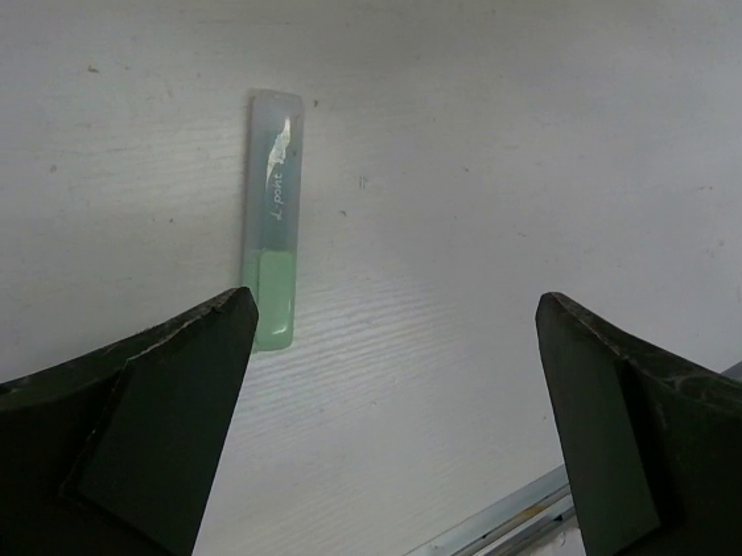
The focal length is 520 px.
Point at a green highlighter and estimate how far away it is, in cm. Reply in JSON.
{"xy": [273, 173], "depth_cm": 23.1}
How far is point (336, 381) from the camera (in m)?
0.261
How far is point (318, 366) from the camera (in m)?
0.256
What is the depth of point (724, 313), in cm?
43.3
